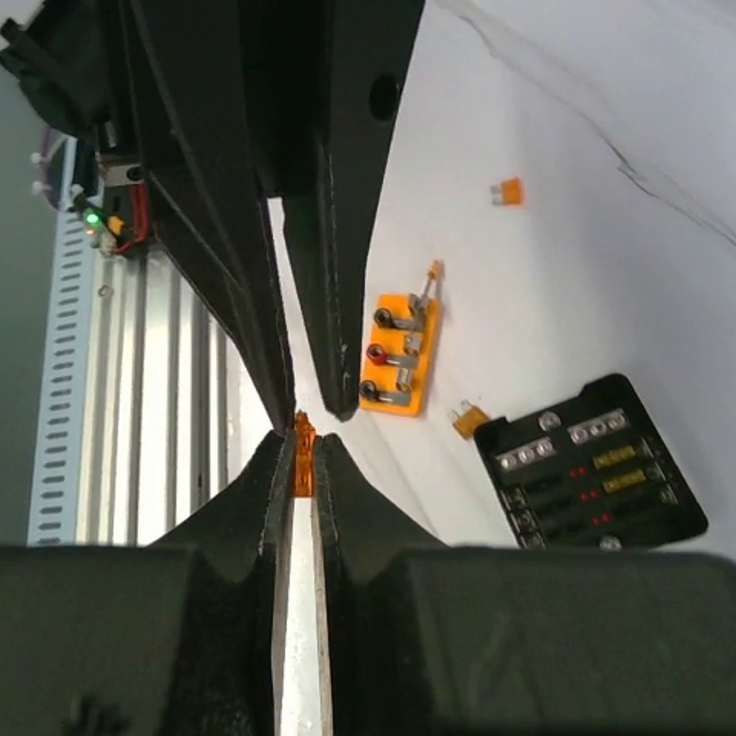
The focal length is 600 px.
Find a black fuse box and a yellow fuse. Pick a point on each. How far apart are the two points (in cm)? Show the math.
Black fuse box: at (583, 471), depth ≈ 31.1 cm
Yellow fuse: at (635, 476), depth ≈ 29.8 cm
Offset in the image plane ≈ 2.1 cm
Depth offset = 31.1 - 29.8 = 1.3 cm
Straight-line distance = √(offset in the image plane² + depth offset²) = √(2.1² + 1.3²) = 2.5 cm
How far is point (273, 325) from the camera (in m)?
0.146
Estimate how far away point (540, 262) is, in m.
0.379
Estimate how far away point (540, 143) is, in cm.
40.5
